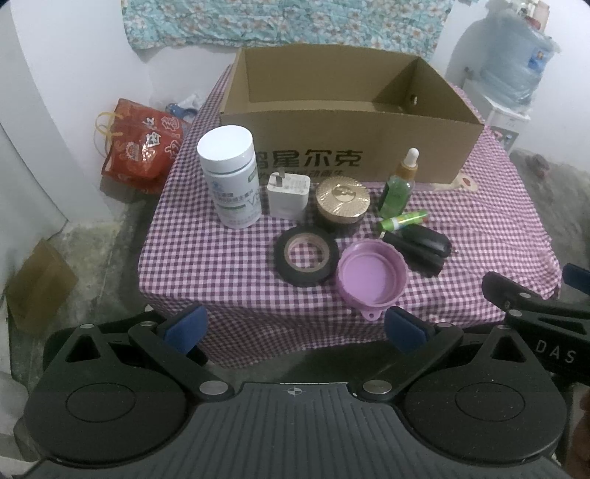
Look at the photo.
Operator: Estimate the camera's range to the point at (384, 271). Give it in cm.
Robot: 27.1 centimetres
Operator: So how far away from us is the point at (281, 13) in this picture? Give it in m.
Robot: 0.730 metres
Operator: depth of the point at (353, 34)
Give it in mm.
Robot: 796 millimetres
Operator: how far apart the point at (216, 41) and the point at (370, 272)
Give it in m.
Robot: 1.038 metres
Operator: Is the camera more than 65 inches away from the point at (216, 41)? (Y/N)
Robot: N
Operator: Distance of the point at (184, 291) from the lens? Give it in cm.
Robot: 26.0 centimetres
